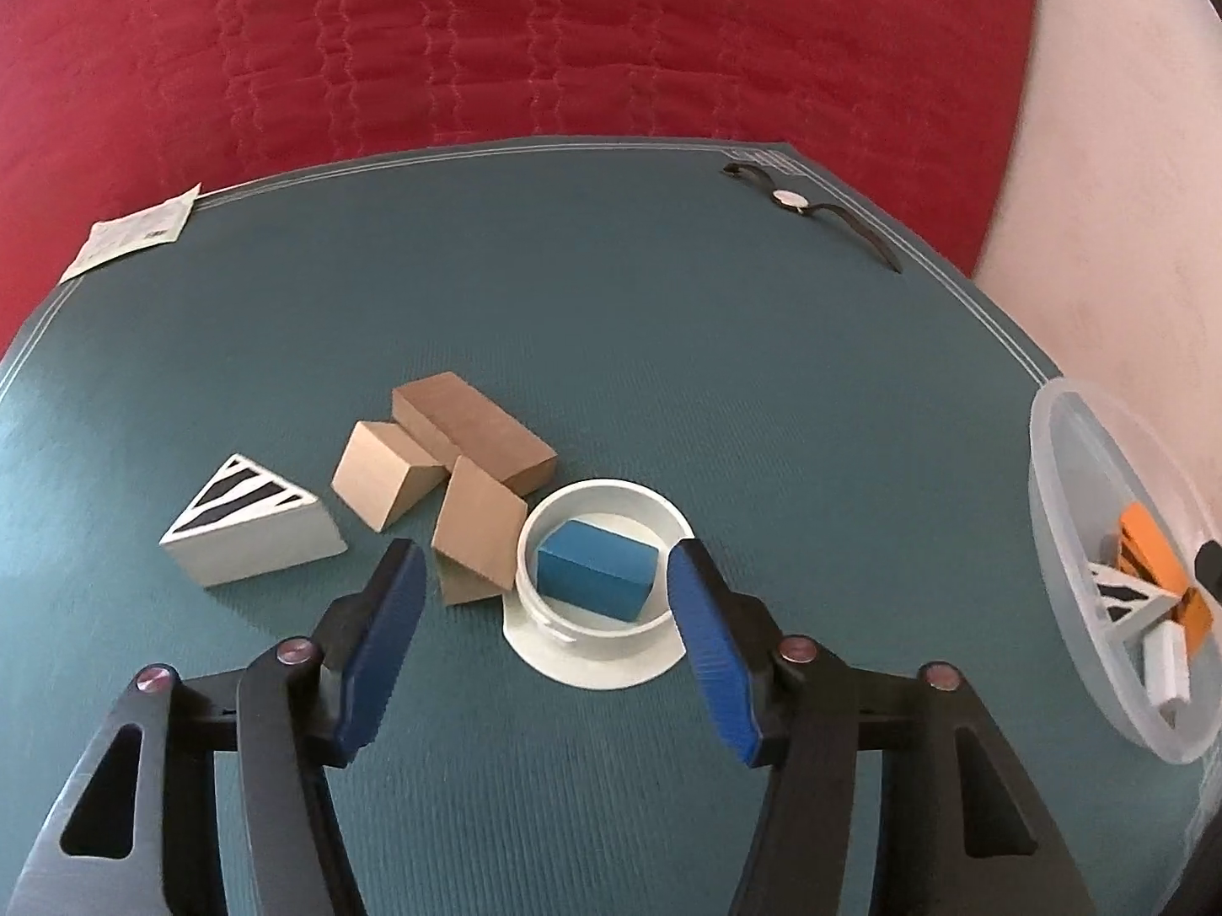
Looking at the picture, what's the actual width of the blue block?
32 millimeters.
Find the distance between the bench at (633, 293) and the camera.
266 millimeters.
From this vantage point, how far off is the blue block?
130 millimeters.
